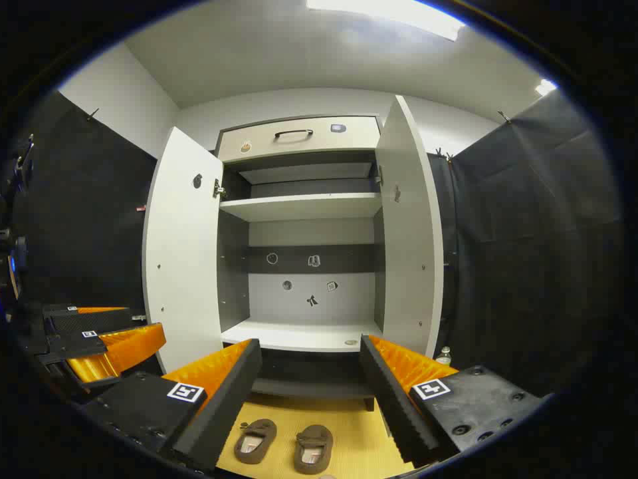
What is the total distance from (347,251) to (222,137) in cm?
67.2

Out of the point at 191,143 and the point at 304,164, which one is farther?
the point at 304,164

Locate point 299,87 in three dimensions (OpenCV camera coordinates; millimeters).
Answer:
(-181, -1909, 1757)

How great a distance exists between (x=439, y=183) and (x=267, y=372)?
143.0 centimetres

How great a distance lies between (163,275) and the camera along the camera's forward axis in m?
0.347

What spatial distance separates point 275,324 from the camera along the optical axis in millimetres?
688

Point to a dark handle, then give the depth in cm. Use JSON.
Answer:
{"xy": [294, 132], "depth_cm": 59.4}

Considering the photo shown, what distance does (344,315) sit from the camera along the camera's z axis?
2.501ft

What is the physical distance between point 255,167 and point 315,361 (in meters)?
0.856

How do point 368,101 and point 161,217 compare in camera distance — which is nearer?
point 161,217

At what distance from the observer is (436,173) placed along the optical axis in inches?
45.37

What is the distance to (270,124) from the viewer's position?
0.609m

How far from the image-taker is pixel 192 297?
0.433m

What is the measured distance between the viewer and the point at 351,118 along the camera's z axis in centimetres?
59.6

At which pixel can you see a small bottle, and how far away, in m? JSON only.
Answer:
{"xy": [445, 356], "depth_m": 0.550}

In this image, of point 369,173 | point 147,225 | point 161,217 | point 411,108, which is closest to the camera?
point 147,225

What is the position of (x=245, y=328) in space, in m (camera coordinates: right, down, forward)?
(-0.242, 0.339, 0.620)

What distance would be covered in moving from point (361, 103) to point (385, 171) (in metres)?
1.812

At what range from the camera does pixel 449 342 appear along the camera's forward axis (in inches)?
37.50
